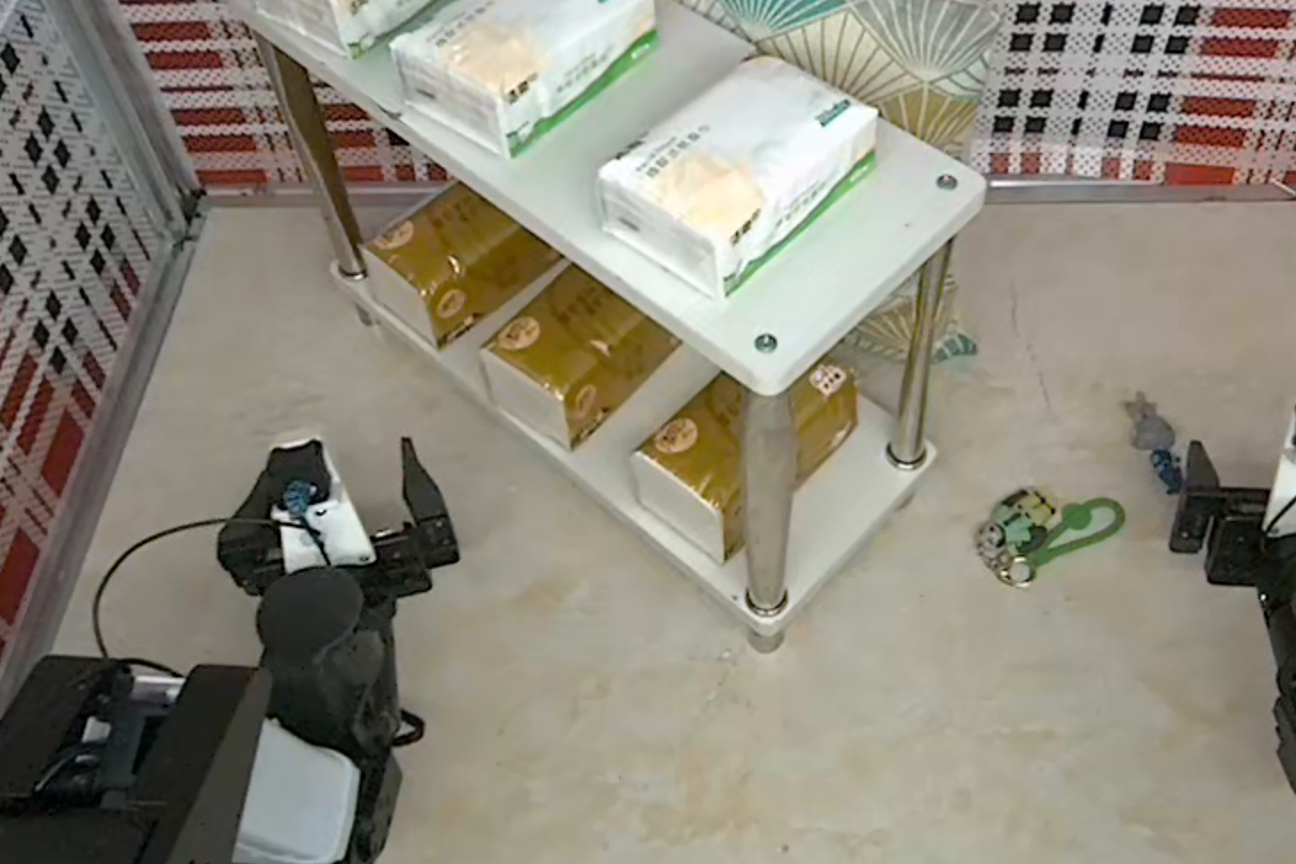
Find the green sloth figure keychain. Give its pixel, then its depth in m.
(1024, 530), 0.989 m
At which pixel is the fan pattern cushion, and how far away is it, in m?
(927, 43), 0.808 m
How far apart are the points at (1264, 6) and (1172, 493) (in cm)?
44.2
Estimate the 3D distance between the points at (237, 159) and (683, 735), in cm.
72.8
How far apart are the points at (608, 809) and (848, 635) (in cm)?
20.9
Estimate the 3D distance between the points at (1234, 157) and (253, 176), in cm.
95.7
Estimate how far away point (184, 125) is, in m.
1.23
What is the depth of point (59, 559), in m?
1.05
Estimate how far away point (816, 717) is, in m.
0.91
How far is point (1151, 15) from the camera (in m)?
1.15
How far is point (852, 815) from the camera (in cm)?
86.9
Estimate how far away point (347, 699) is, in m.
0.72
